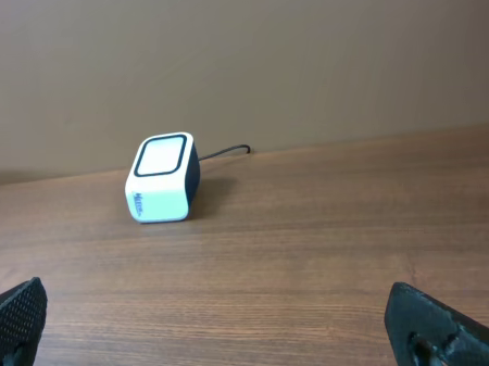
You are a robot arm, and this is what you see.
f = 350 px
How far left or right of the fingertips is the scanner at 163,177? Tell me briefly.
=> 7.3 centimeters to the left, approximately.
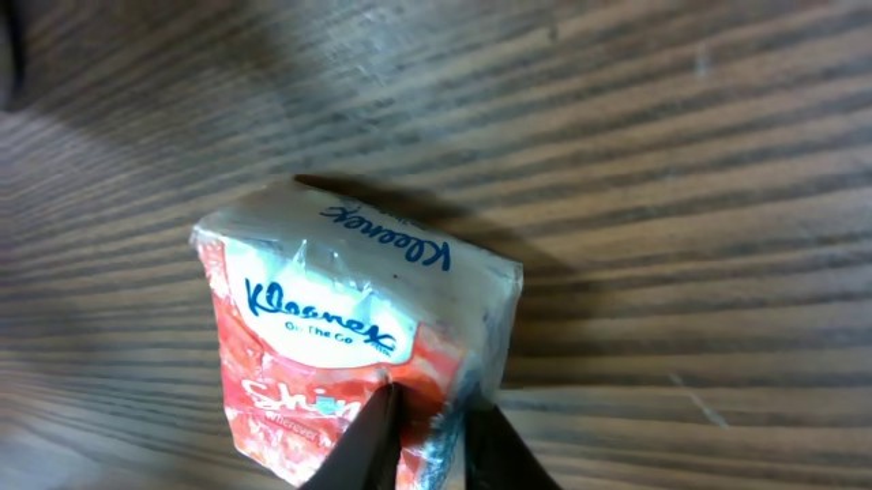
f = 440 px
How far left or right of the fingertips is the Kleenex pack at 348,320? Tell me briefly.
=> 1.5 centimeters to the left, approximately.
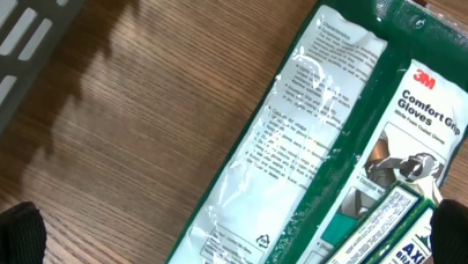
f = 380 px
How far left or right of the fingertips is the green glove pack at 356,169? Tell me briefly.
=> 7.3 centimeters to the right, approximately.
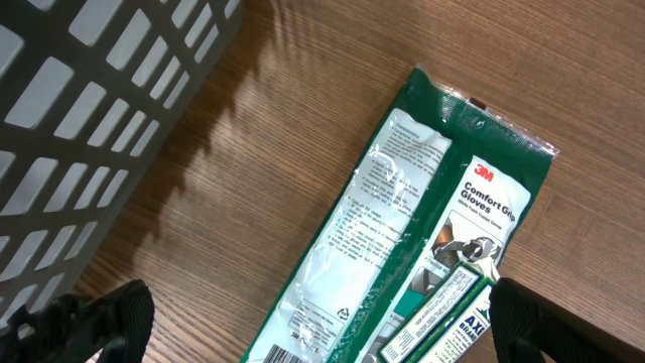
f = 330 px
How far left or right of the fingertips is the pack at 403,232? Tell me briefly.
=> 5.8 centimeters to the right, approximately.
